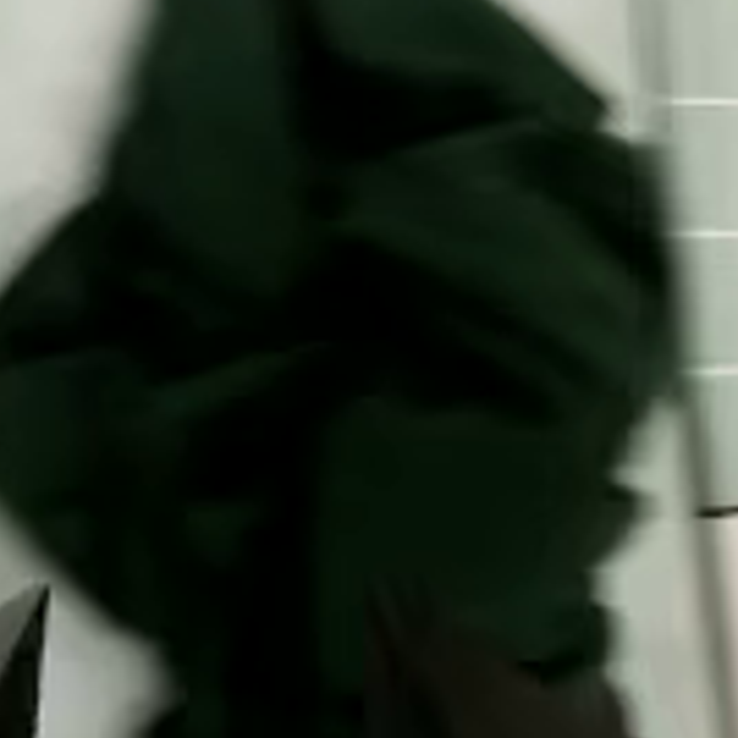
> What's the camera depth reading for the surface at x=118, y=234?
It's roughly 38.8 centimeters from the lens.
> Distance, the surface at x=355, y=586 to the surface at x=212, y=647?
About 4.7 centimeters apart.
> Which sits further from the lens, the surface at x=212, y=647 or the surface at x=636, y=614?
The surface at x=636, y=614 lies farther out.
